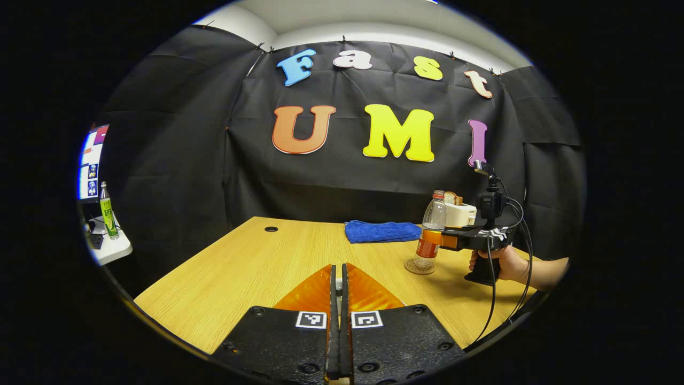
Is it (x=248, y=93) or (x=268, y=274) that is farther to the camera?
(x=248, y=93)

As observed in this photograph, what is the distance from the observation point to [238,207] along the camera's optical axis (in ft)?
2.553

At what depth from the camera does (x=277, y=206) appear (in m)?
0.762

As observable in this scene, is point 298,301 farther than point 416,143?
No

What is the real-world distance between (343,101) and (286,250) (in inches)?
29.68

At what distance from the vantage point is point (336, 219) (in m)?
0.753

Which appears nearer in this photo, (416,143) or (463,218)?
(463,218)

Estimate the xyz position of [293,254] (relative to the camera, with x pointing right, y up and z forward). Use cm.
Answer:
(-12.5, -18.2, 42.9)

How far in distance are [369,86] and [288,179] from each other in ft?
2.166

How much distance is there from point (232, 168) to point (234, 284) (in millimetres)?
698

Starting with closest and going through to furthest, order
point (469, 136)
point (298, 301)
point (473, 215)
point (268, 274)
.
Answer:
point (298, 301)
point (268, 274)
point (473, 215)
point (469, 136)

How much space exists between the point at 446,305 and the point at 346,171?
0.650 meters

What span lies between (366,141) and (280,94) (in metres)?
0.546

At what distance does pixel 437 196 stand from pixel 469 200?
0.576 metres

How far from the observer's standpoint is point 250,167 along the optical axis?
2.438 feet

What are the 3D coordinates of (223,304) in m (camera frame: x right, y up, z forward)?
(-0.202, -0.216, 0.183)

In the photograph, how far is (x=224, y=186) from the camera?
2.410ft

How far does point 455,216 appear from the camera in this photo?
1.730ft

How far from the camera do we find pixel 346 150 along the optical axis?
720mm

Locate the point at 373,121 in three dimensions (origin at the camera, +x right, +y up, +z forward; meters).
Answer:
(0.153, 0.377, 0.696)

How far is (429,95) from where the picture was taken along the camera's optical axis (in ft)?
2.145

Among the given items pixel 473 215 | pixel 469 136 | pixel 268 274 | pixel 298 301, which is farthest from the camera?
pixel 469 136

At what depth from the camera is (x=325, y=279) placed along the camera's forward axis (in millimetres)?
118
